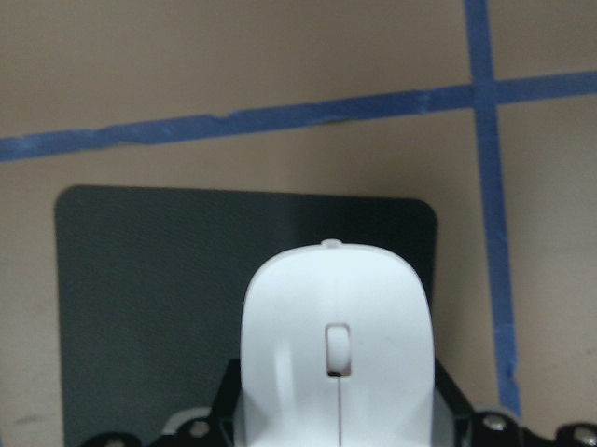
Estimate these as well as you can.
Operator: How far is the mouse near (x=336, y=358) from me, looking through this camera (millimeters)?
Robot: 137 millimeters
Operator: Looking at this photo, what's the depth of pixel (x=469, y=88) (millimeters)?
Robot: 183 millimeters
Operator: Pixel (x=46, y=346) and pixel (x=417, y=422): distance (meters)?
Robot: 0.159 meters
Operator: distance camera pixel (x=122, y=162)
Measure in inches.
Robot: 7.2 inches
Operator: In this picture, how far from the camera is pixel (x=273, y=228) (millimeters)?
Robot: 186 millimeters
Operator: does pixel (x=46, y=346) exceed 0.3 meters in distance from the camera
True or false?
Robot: False
